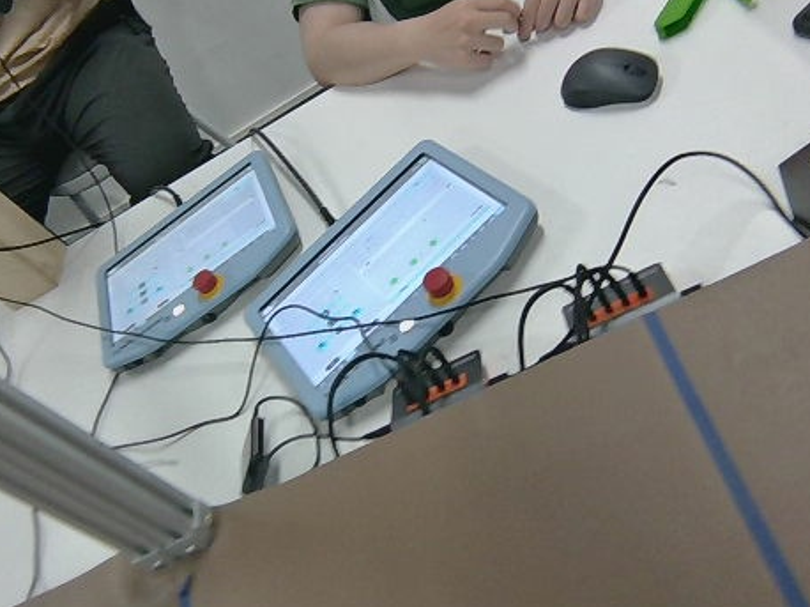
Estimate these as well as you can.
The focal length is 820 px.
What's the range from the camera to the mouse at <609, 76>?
roughly 84.6 centimeters
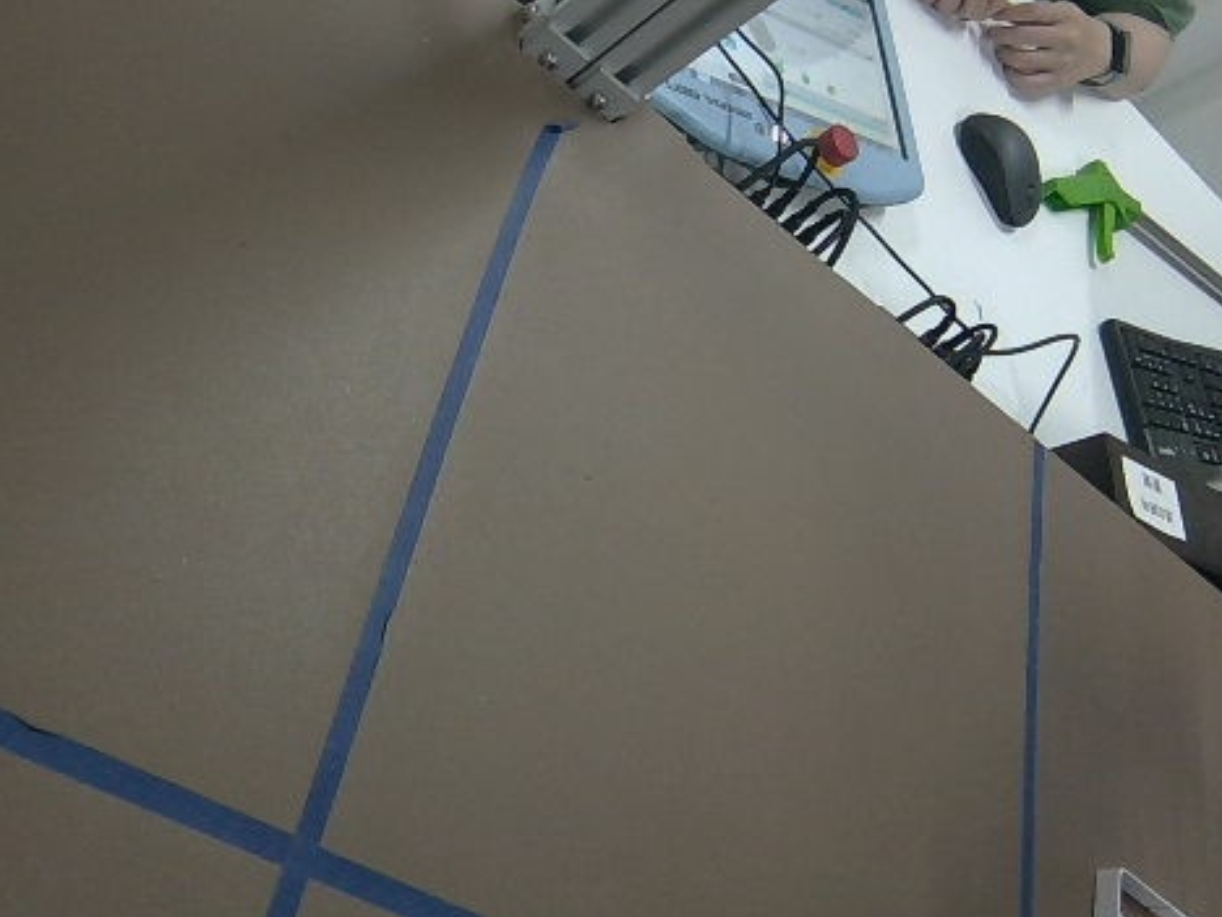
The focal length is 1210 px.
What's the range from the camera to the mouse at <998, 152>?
roughly 105.3 centimeters
